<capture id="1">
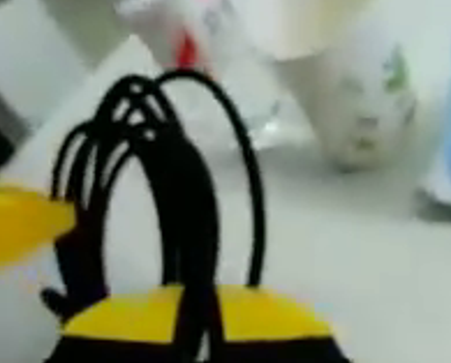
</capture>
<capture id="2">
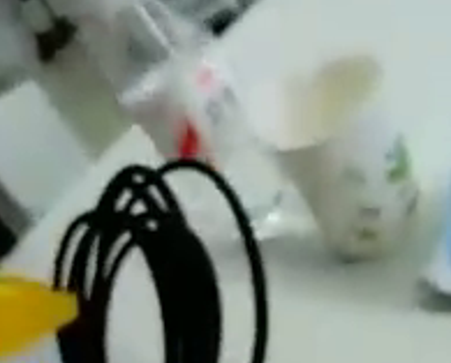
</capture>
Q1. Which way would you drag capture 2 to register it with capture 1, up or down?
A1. up

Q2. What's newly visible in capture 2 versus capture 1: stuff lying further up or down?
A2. up

